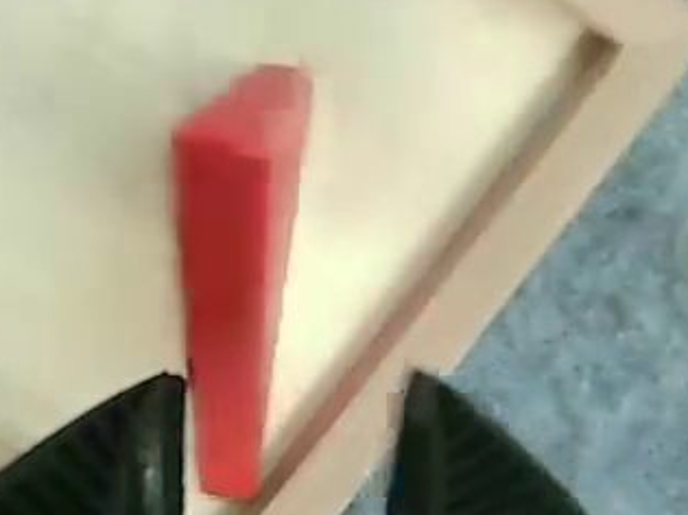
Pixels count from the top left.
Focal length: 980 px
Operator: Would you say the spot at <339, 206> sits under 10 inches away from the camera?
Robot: yes
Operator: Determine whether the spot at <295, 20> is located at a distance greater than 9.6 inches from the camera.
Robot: no
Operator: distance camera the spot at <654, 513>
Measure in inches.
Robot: around 7 inches
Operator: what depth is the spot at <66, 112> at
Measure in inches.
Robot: around 5 inches
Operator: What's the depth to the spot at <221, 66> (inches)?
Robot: around 5 inches
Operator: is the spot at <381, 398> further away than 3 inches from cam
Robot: yes
